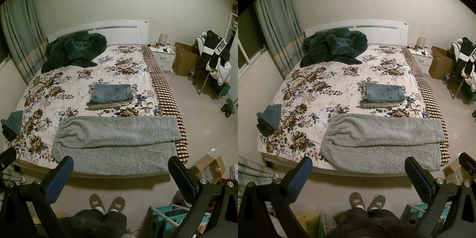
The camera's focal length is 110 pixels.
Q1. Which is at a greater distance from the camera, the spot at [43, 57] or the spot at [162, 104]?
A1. The spot at [43, 57]

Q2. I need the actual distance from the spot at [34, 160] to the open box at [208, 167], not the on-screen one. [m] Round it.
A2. 2.7m

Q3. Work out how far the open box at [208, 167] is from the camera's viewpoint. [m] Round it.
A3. 1.4m

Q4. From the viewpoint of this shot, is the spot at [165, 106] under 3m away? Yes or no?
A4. Yes

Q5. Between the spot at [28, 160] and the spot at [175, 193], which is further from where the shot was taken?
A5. The spot at [175, 193]

